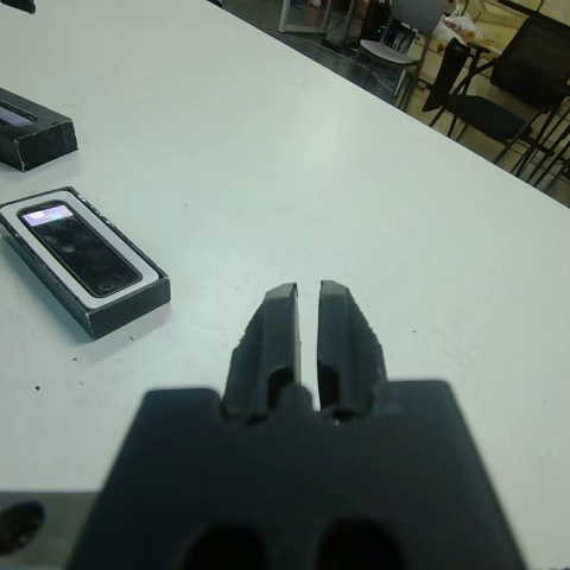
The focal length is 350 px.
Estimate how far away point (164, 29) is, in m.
0.54
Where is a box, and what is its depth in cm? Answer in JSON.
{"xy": [93, 304], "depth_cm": 18.1}
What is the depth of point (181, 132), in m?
0.36
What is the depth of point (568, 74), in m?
1.85
